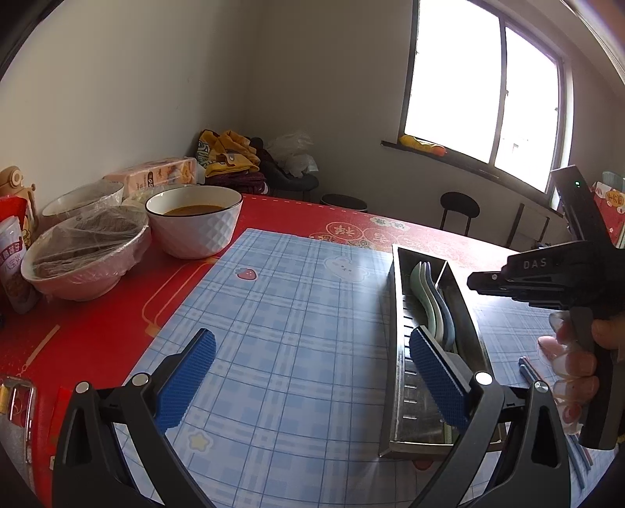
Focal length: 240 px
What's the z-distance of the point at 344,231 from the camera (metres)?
0.46m.
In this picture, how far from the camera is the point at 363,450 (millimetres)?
127mm.
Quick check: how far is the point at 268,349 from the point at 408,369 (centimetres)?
13cm.
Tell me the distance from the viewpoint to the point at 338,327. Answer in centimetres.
24cm.
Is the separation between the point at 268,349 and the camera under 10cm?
No.
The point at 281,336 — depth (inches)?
9in.
